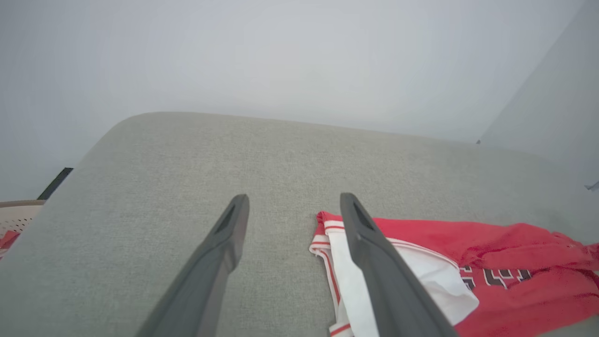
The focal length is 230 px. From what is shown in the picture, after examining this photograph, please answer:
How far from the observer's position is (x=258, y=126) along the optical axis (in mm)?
461

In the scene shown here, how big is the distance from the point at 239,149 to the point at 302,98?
0.298 m

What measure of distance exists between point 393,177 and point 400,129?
0.396 m

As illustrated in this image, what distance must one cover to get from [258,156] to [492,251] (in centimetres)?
36.2

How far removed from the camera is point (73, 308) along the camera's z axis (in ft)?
0.653

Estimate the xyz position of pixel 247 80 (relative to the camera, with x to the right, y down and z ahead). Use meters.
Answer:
(-0.127, -0.205, 0.579)

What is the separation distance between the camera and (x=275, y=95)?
0.611 metres

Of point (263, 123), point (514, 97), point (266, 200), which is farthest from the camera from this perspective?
point (514, 97)

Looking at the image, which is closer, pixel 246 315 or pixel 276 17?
pixel 246 315

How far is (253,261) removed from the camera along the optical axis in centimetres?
25.3

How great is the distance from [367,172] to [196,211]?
265 mm

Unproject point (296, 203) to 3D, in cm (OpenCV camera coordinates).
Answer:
(-0.1, 5.8, 31.7)

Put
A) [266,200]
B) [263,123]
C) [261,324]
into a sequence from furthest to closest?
[263,123]
[266,200]
[261,324]

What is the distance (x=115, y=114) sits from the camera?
620 mm

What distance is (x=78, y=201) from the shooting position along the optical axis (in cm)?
28.7

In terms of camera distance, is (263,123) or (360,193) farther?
(263,123)

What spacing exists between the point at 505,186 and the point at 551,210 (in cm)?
8.4

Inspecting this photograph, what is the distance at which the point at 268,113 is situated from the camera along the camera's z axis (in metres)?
0.641

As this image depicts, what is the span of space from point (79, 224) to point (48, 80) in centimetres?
55.1

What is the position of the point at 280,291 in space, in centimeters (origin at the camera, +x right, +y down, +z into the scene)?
(-1.8, 13.5, 23.8)

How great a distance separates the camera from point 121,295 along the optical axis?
0.698 feet

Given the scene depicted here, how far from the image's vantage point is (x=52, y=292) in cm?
20.6
